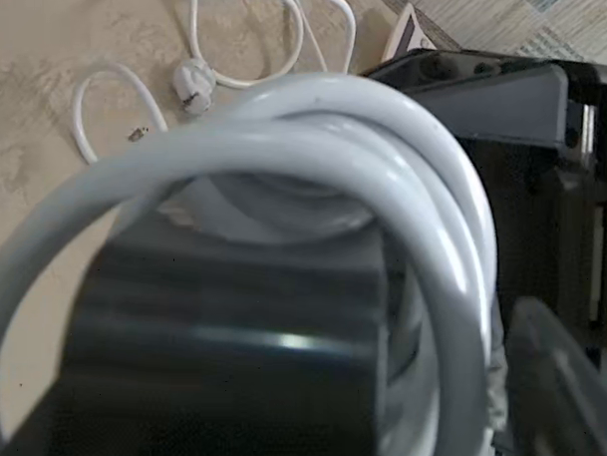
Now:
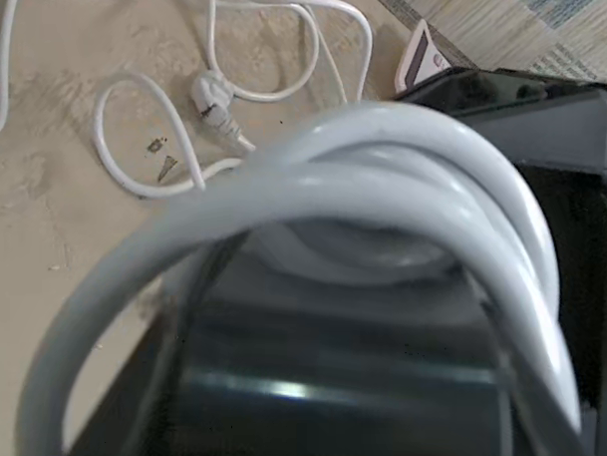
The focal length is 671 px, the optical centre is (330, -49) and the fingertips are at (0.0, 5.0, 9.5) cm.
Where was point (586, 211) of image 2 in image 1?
[543, 185]
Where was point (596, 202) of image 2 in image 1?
[551, 175]
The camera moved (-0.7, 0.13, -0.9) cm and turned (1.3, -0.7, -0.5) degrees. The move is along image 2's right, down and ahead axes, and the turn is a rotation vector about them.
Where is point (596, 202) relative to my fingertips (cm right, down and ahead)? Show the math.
Match in image 1: (551, 175)
Lens distortion: small, but non-square pixels can throw off triangulation
Estimated depth ≈ 19.7 cm
Right of the camera ≈ 7.8 cm
Down from the camera ≈ 6.9 cm
From the fingertips = (right, down, depth) - fingertips = (7.8, 6.9, 19.7) - (0.0, 5.0, 9.5) = (7.8, 1.9, 10.2) cm
Between the fingers? no
